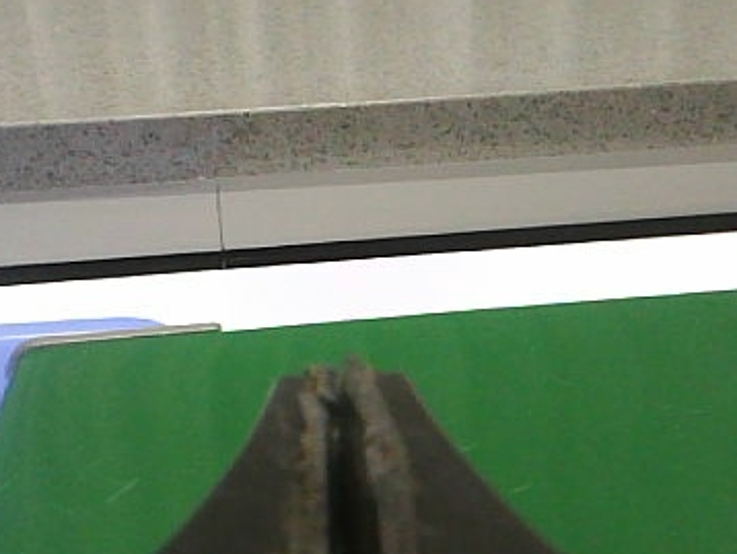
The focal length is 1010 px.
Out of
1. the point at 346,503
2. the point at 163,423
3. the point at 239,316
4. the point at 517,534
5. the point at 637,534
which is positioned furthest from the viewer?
the point at 239,316

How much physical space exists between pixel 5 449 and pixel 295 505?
0.260 metres

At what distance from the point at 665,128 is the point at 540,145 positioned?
68 millimetres

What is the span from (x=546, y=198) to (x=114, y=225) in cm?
24.0

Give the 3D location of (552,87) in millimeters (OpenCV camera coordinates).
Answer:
(98, -101, 541)

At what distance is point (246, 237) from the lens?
1.848 ft

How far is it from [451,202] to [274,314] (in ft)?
0.404

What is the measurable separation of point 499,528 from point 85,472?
251 millimetres

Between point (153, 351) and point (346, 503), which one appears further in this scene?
point (153, 351)

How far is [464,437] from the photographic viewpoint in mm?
321

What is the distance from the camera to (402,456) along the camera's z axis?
0.301 ft

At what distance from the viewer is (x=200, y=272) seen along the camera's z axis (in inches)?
21.75

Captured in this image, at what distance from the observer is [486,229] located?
22.77 inches

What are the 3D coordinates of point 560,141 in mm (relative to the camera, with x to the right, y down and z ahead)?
(104, -74, 549)

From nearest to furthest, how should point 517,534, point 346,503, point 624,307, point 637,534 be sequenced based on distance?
point 517,534, point 346,503, point 637,534, point 624,307

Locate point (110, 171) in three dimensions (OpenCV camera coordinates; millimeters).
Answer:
(-137, -55, 530)

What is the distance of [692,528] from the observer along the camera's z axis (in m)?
0.285

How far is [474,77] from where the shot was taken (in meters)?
0.558

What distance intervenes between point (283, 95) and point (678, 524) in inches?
12.89

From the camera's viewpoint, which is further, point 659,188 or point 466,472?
point 659,188

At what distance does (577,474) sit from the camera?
30.5 centimetres

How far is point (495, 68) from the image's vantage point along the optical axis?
1.876ft
